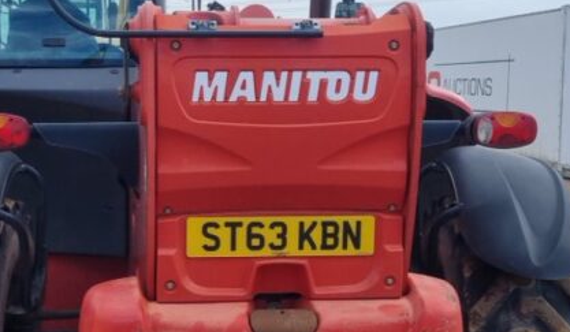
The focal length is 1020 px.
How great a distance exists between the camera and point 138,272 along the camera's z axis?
3.20m

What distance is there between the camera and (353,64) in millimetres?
2927

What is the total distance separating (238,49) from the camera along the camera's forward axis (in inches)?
114

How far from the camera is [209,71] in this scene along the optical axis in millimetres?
2881

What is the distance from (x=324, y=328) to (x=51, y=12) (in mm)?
2764

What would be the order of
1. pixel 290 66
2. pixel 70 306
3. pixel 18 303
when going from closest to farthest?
pixel 290 66, pixel 18 303, pixel 70 306

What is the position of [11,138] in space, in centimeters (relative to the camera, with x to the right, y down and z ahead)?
(-87, -9, 321)

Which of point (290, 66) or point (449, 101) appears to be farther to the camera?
point (449, 101)

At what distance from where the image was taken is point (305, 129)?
2.92 meters

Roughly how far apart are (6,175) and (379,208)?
4.18ft

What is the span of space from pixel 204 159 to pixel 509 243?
3.46ft

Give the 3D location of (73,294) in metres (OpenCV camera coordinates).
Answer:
(-0.92, 0.56, 4.34)

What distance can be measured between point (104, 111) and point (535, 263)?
2079mm

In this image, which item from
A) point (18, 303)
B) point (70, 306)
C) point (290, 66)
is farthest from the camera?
point (70, 306)

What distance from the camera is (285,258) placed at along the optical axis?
3.02 metres

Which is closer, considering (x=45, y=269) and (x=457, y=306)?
(x=457, y=306)

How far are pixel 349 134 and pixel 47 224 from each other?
1.76 meters

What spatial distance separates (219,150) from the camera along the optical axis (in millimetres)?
2910

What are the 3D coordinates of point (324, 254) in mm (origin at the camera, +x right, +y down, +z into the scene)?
(118, 266, 3053)

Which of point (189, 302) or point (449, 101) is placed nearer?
point (189, 302)

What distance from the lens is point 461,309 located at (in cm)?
325

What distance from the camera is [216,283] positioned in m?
3.00

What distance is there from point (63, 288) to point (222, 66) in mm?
1852
